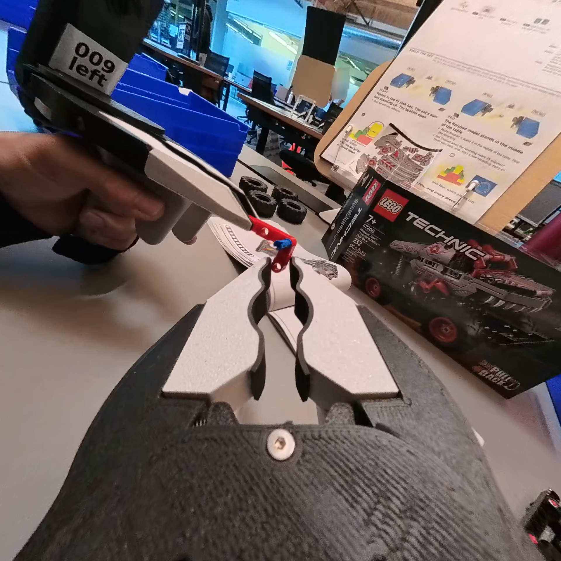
Measure the board located at (455,100) to the box located at (440,273), straight line. Use mm. Answer in JSON.
Answer: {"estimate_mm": 315}
Guess how far the board located at (455,100) is from the lens. Use mm. Answer in JSON.
Answer: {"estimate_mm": 380}
Give me the range from the camera to the small blue pin located at (283,242). Use mm. Answer in JSON.
Answer: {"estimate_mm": 134}
